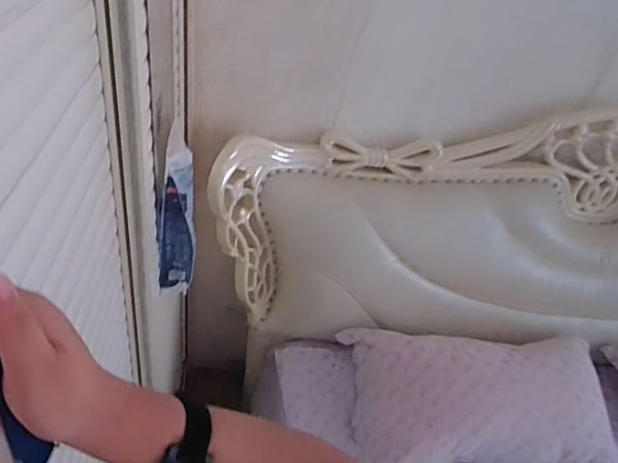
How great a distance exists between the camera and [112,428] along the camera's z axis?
1.004ft

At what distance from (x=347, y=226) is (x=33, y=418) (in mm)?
1381

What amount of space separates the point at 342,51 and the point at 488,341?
906 millimetres

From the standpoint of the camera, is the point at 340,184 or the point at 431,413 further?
the point at 340,184

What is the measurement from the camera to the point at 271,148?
1.44 meters

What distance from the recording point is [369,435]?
53.66 inches

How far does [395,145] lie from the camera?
155.0 centimetres

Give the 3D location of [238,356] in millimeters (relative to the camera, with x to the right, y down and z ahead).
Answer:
(-277, 486, 2022)

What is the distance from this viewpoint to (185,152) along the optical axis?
1.11m

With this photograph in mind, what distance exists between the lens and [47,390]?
0.28 m

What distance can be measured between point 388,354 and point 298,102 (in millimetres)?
730

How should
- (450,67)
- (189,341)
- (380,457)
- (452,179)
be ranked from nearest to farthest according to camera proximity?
(380,457)
(450,67)
(452,179)
(189,341)

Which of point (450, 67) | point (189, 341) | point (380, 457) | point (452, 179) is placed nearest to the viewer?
point (380, 457)

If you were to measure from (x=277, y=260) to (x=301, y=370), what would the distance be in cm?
34.5

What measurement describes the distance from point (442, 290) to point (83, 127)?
46.91 inches

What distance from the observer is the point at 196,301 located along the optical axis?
2030 millimetres

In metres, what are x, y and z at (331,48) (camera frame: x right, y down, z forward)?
(0.056, -0.493, 1.469)

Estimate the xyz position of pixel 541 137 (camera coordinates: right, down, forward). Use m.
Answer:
(0.654, -0.265, 1.597)

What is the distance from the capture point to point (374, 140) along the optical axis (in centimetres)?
157.0

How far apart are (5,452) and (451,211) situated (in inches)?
59.80

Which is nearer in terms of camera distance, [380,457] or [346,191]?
[380,457]

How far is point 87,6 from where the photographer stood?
26.18 inches

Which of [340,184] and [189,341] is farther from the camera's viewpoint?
[189,341]
